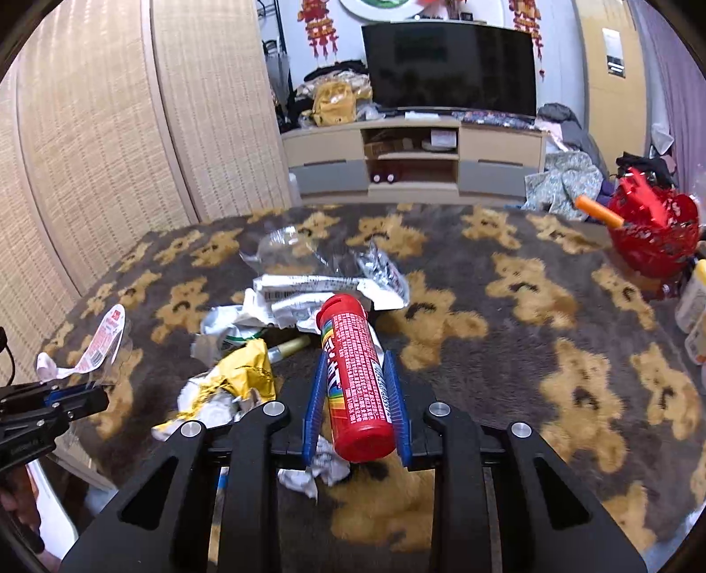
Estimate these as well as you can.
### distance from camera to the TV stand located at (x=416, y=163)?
1427 mm

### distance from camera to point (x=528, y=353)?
204 mm

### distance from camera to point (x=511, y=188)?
1246 mm

